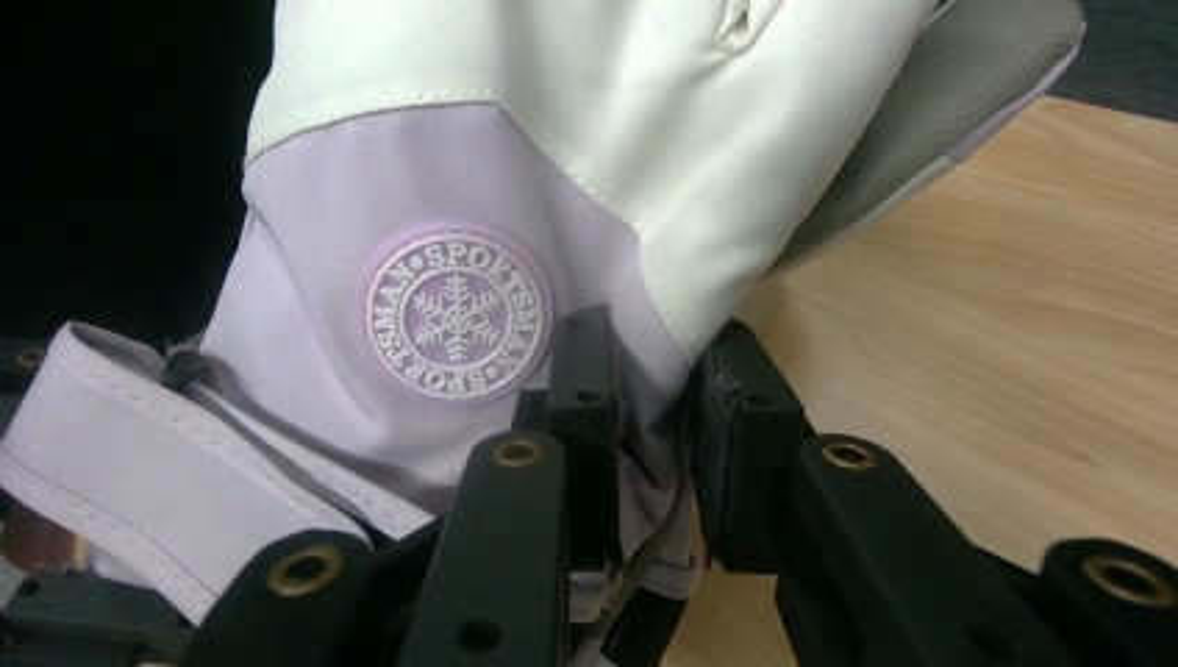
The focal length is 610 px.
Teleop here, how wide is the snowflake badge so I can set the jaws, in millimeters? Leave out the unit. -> 27
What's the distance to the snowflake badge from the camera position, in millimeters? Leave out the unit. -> 92
